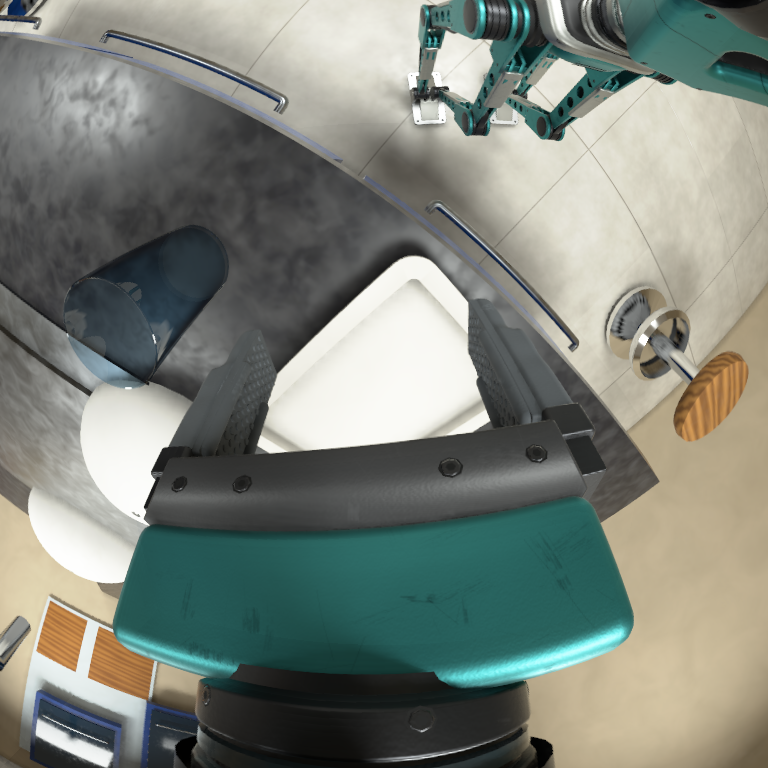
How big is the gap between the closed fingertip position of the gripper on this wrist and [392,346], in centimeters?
25.6

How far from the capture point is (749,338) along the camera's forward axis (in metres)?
1.285

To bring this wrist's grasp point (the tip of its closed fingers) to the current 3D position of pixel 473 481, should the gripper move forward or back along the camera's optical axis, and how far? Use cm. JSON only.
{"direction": "back", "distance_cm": 9.4}

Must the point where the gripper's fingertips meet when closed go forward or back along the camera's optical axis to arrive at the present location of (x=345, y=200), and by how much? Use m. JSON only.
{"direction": "forward", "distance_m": 0.149}

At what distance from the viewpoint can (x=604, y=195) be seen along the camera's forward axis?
3.444 feet

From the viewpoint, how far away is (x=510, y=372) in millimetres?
97

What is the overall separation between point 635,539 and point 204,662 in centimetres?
246.2

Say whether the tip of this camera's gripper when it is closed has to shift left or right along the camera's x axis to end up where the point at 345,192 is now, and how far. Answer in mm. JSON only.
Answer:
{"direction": "left", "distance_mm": 30}

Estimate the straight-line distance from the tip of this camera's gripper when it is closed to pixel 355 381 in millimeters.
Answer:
287

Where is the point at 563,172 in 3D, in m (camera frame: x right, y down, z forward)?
(0.722, -0.850, 1.010)

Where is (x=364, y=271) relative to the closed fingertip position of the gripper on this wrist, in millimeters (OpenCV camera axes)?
(-13, -103, 199)

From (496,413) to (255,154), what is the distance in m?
0.330

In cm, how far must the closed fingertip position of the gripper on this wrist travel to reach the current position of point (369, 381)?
28.7

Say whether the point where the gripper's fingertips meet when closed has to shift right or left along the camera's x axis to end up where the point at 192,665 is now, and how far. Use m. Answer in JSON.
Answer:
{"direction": "left", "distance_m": 0.023}

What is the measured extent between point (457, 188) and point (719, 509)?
227.8 centimetres

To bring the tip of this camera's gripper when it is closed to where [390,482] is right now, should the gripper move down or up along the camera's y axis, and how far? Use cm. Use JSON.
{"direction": "down", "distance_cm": 3.9}

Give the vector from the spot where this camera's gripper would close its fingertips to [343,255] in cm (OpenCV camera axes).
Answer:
(-3.5, -11.8, 18.6)

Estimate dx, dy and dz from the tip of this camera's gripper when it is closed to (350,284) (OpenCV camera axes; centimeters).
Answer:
(-2.9, -9.1, 20.8)

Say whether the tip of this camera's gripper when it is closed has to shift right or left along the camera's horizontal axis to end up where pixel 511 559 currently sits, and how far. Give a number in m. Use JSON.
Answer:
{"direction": "right", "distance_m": 0.028}

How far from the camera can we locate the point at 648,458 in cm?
175.4
